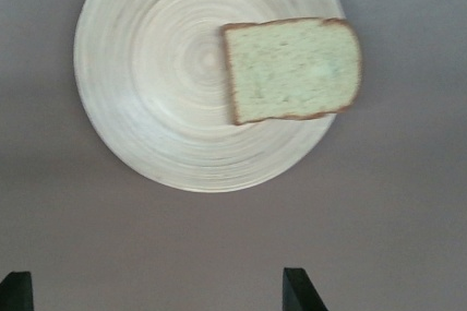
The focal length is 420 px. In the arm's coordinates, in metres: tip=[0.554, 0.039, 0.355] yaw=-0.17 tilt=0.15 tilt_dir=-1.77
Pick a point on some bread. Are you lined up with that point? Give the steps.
Bread: pixel (296, 69)
Going straight down, the gripper lands at: (179, 99)
Error right in the image: about 0.131 m
Error up in the image: about 0.038 m
Image right, in the arm's axes = (cos(yaw), sin(yaw)) = (cos(-0.17), sin(-0.17)) = (0.986, -0.169)
Image up, in the arm's axes = (-sin(yaw), cos(yaw)) = (0.169, 0.986)
Move = error right * image right + error up * image up = 0.131 * (0.986, -0.169) + 0.038 * (0.169, 0.986) = (0.136, 0.015) m
Goal = tip + move = (0.554, 0.039) + (0.136, 0.015) = (0.690, 0.054) m
Length of the move = sqrt(0.136^2 + 0.015^2) = 0.137 m
Lined up (within 0.02 m)? 0.137 >= 0.02, so no
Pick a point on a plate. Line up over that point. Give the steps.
Plate: pixel (151, 72)
Going straight down, the gripper lands at: (179, 99)
Error right in the image: about -0.032 m
Error up in the image: about 0.033 m
Image right, in the arm's axes = (cos(yaw), sin(yaw)) = (cos(-0.17), sin(-0.17)) = (0.986, -0.169)
Image up, in the arm's axes = (-sin(yaw), cos(yaw)) = (0.169, 0.986)
Move = error right * image right + error up * image up = -0.032 * (0.986, -0.169) + 0.033 * (0.169, 0.986) = (-0.026, 0.038) m
Goal = tip + move = (0.554, 0.039) + (-0.026, 0.038) = (0.528, 0.077) m
Length of the move = sqrt((-0.026)^2 + 0.038^2) = 0.046 m
Already lined up (within 0.02 m)? 0.046 >= 0.02, so no
